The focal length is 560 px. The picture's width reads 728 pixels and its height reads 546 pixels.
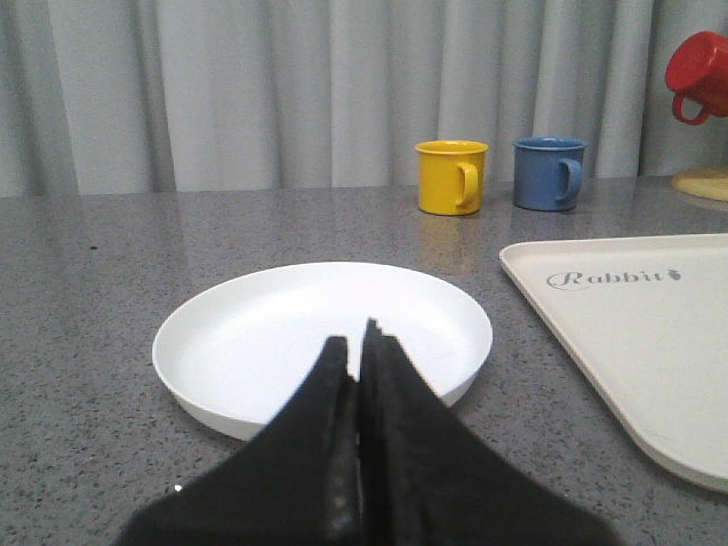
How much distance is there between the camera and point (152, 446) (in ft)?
0.843

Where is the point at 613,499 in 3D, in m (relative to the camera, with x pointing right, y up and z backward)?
(0.095, -0.086, -0.220)

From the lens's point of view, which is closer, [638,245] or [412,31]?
[638,245]

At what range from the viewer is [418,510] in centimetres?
6.4

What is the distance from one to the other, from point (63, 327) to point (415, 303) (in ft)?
0.755

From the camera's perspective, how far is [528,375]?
0.301m

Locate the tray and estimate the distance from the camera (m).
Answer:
[638,329], 0.338 m

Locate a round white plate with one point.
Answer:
(319, 339)

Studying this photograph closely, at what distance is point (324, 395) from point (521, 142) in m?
0.578

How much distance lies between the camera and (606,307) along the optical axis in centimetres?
36.7

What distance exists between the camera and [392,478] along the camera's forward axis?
0.075 meters

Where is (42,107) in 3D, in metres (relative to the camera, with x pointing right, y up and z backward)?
(-0.392, 0.202, -0.682)

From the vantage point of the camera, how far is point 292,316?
37.1 cm

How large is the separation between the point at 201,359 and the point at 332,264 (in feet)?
0.402

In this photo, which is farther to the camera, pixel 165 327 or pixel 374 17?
pixel 374 17

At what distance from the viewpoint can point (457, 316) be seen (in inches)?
13.55

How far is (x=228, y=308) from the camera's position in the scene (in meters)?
0.365

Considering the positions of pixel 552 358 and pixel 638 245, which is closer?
pixel 552 358

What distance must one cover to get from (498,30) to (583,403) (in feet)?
1.769
